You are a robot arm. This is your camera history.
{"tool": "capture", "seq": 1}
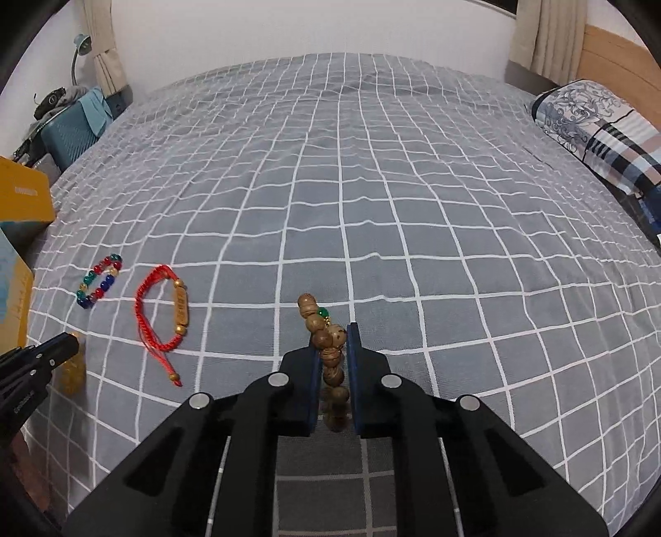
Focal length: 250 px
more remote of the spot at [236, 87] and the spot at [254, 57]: the spot at [254, 57]
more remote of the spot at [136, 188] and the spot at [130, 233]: the spot at [136, 188]
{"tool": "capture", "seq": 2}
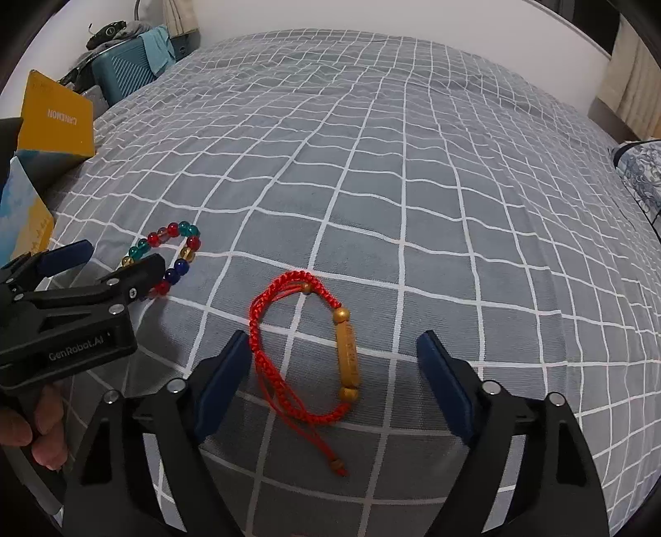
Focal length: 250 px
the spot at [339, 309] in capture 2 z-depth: 115 millimeters
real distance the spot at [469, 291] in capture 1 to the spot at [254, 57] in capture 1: 1086 millimeters
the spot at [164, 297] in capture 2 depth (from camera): 127 millimeters
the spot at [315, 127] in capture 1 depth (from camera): 390 millimeters
